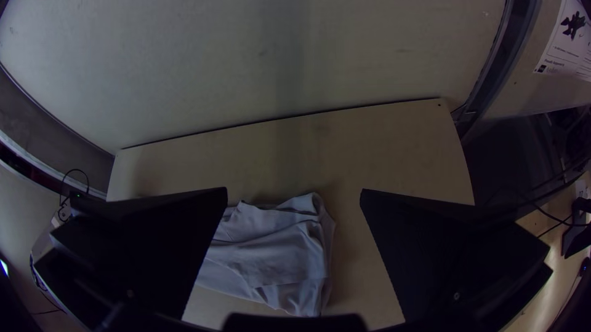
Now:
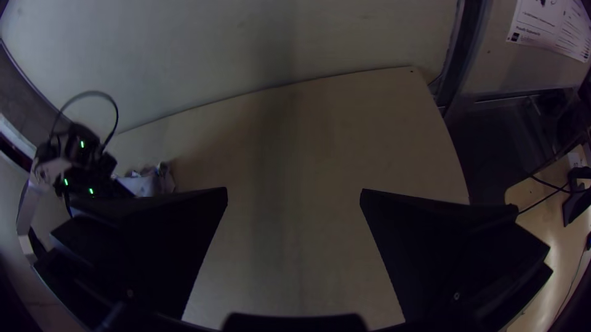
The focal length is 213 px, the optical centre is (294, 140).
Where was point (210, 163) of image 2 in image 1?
[231, 197]
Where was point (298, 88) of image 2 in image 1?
[322, 119]
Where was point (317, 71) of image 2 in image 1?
[343, 101]
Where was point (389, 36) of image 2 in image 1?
[423, 70]
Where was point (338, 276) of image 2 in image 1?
[356, 310]
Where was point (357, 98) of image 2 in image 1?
[384, 136]
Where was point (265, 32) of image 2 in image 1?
[290, 62]
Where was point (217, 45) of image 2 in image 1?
[234, 74]
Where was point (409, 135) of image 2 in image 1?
[432, 180]
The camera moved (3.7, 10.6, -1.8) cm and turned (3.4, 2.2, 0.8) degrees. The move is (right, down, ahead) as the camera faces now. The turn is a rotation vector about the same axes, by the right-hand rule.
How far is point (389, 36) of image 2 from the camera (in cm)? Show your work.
In image 1: (423, 70)
Lens distortion: too large to triangulate
Estimated depth ~ 39.8 cm
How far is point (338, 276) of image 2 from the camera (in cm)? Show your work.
In image 1: (356, 310)
Lens distortion: too large to triangulate
Estimated depth ~ 28.7 cm
